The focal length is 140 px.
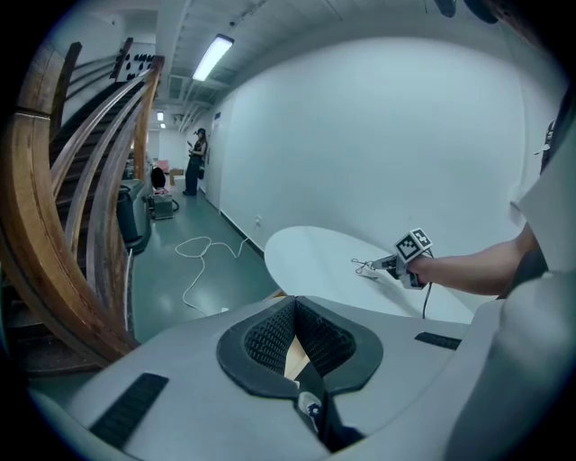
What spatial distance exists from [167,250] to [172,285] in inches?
20.96

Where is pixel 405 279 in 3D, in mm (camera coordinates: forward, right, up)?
(313, 328, -144)

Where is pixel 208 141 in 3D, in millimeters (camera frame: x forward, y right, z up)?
(2442, -1854, 1964)

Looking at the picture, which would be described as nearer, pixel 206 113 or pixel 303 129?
pixel 303 129

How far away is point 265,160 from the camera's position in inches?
49.37

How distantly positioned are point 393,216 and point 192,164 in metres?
3.656

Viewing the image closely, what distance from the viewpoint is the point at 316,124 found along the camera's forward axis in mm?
826

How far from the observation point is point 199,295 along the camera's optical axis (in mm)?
920

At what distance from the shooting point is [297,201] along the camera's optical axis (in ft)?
3.495

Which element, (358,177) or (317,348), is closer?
(317,348)

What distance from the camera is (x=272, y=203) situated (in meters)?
1.281

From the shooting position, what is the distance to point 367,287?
389mm

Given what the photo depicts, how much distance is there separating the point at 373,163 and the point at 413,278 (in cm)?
63.2

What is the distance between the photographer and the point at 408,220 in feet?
1.906

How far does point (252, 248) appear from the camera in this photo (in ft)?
5.434

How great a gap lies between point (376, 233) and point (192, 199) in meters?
3.403

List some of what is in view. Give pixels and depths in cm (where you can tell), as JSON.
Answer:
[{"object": "corridor", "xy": [193, 211], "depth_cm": 217.1}, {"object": "wall", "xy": [378, 135], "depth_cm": 59.1}, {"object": "wire clip", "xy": [364, 266]}]

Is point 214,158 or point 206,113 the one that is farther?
point 206,113
